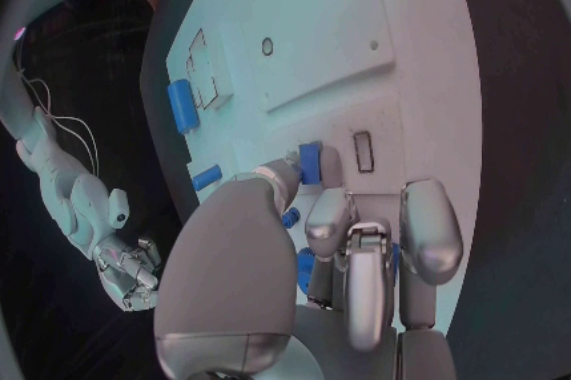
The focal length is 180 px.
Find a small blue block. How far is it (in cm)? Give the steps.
Position in the image: (181, 98)
Opposite edges: (176, 81), (189, 129)
Size in pixels = sqrt((189 - 176)^2 + (129 - 81)^2) = 50 px
Actual size: about 5.9 cm
Depth = focal length * actual size / size in pixels = 180 * 5.9 / 50 = 21.2 cm
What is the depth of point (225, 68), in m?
0.16
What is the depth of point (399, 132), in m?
0.10
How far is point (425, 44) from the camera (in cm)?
7.6
